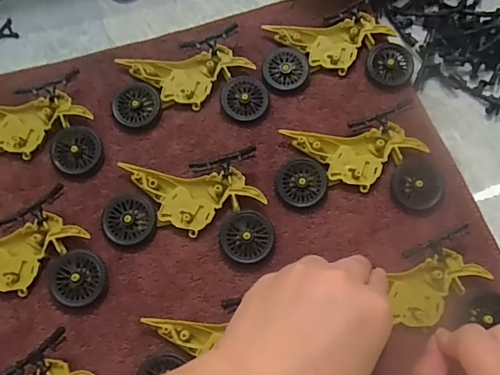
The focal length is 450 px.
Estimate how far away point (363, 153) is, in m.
0.322
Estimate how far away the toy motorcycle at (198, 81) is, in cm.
35.7
